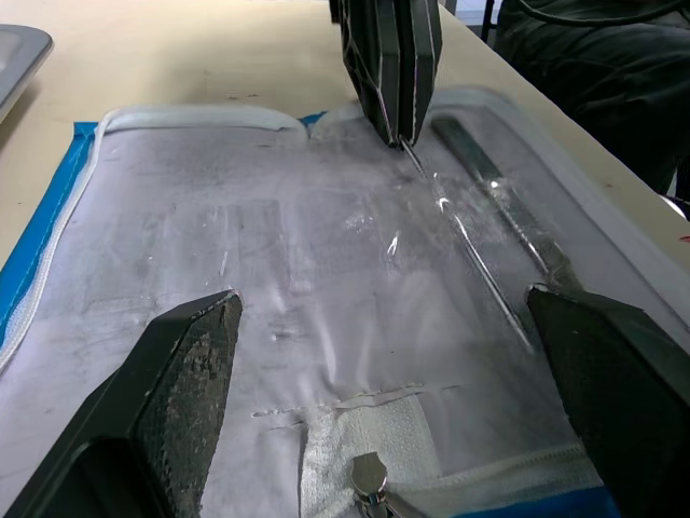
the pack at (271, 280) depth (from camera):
12.5 centimetres
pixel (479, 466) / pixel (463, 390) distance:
1.7 centimetres
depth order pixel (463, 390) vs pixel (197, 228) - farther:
Pixel (197, 228)
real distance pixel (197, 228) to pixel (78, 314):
4.4 centimetres
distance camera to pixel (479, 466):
8.6 centimetres
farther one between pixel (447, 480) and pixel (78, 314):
Pixel (78, 314)
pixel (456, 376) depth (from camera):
10.0 centimetres
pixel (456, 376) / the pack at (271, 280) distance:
5.8 centimetres
